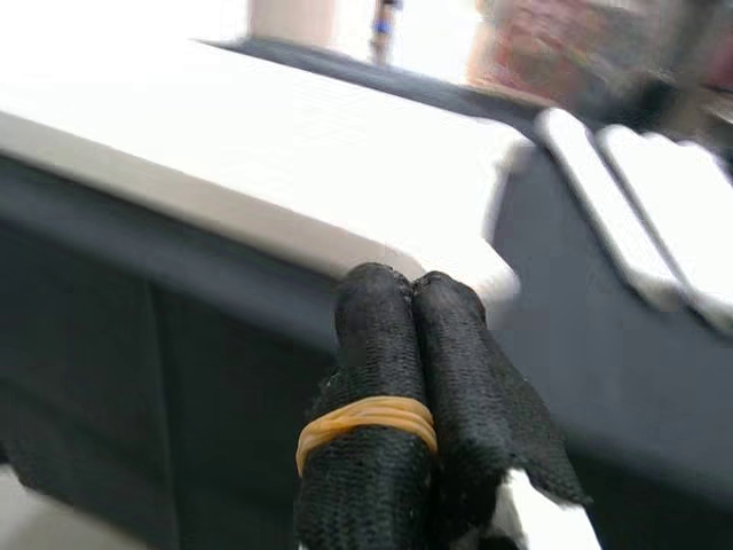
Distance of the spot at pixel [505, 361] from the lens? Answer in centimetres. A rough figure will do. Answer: roughly 7 cm
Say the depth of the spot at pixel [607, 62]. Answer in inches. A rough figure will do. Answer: roughly 35 in
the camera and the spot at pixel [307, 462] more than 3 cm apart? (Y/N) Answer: Y
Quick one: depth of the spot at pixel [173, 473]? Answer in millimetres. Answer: roughly 371 mm
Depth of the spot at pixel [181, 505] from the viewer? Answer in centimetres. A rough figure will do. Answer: roughly 39 cm
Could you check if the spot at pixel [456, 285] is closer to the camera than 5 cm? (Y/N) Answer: N
